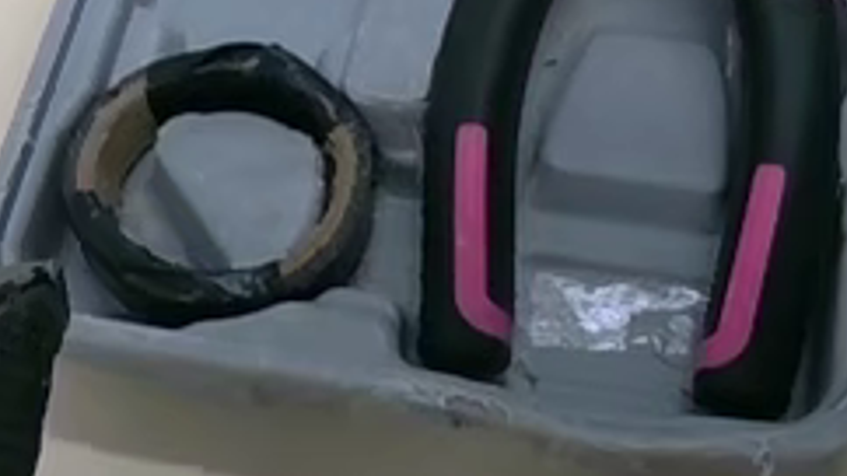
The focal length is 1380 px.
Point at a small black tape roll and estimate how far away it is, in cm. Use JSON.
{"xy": [267, 82], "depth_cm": 20.3}
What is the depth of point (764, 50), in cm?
18.7
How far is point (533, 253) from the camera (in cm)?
19.5
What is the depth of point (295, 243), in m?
0.195
